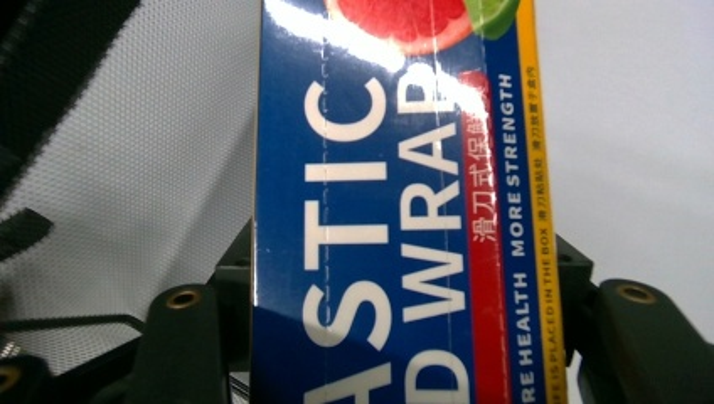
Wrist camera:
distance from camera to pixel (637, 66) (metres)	0.26
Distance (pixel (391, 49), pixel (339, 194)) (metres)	0.03
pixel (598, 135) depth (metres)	0.25
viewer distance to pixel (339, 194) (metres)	0.07
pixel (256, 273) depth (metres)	0.07
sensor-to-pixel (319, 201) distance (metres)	0.07
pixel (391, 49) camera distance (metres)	0.07
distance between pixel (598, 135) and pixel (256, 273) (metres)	0.27
